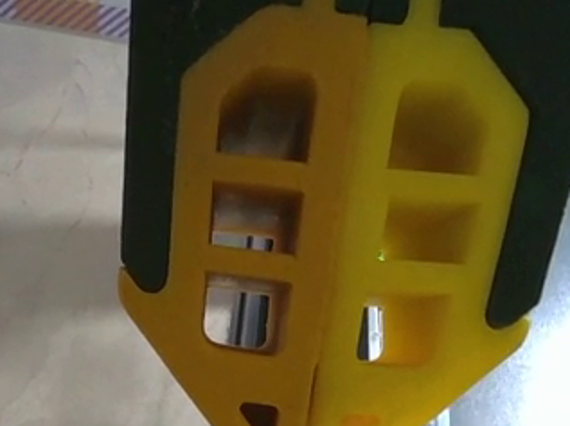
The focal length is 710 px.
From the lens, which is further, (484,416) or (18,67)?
(18,67)

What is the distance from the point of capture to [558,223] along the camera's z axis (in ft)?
0.288

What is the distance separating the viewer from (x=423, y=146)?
0.091 m

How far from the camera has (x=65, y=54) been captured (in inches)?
24.51

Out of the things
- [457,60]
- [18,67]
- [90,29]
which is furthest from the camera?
[90,29]

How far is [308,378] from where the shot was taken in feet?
0.283

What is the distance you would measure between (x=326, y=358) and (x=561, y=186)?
34 millimetres

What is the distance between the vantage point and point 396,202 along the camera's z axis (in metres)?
0.084

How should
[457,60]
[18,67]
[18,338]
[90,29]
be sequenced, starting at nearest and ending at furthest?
[457,60], [18,338], [18,67], [90,29]

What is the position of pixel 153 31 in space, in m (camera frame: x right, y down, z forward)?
(-0.015, -0.020, 0.080)

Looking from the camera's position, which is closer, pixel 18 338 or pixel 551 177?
pixel 551 177

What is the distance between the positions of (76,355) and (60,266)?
0.071 metres

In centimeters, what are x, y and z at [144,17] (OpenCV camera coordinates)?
(-1.6, -2.2, 7.9)

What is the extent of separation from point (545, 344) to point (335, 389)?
440 millimetres

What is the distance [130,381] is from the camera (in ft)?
1.325

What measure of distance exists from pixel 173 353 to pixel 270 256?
0.017 metres

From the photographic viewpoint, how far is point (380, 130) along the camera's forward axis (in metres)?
0.082

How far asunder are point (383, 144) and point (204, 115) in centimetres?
2.0

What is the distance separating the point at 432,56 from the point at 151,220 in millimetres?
36

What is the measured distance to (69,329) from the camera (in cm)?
42.1

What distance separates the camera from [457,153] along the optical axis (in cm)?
8.8

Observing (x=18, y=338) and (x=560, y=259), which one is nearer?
(x=18, y=338)

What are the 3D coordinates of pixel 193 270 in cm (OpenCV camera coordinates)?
(-1.1, 0.7, 8.4)
